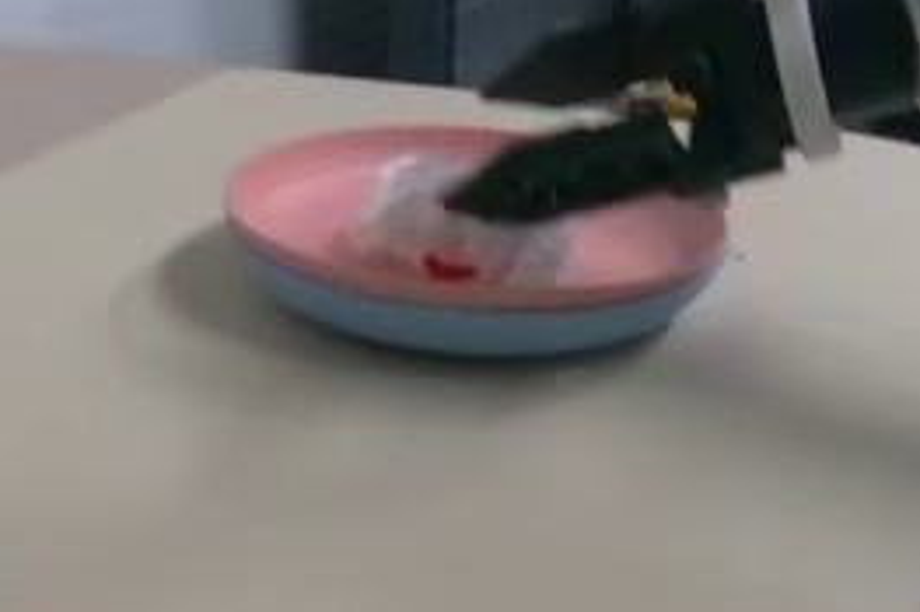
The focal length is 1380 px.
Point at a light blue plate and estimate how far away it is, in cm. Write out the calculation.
Position in the image: (491, 326)
Endpoints: (278, 297), (673, 321)
Size in the image = √((673 − 278)² + (321 − 297)²) = 396 px
Physical size ≈ 13.2 cm
Distance = focal length × physical size / size in the image = 1380 × 13.2 / 396 = 46.0 cm
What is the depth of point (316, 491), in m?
0.389
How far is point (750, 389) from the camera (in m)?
0.442
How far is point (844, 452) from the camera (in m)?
0.407
